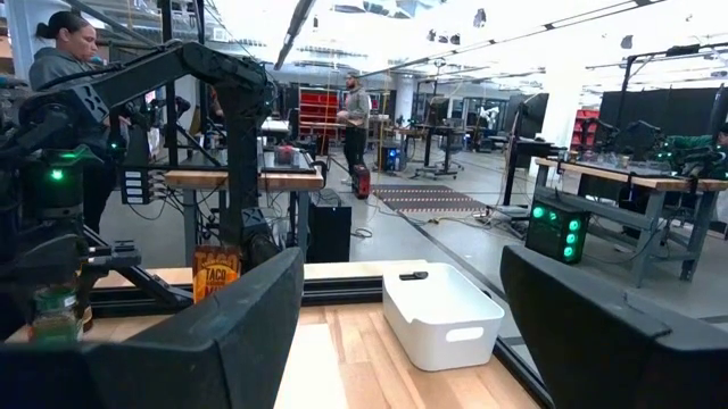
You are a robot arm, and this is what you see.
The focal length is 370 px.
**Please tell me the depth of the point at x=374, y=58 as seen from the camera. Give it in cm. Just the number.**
533.1

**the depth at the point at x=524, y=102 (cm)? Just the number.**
438.9

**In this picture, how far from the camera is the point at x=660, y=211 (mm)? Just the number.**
3073

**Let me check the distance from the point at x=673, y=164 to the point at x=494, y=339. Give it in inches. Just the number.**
147.6

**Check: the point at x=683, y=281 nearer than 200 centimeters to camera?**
nope

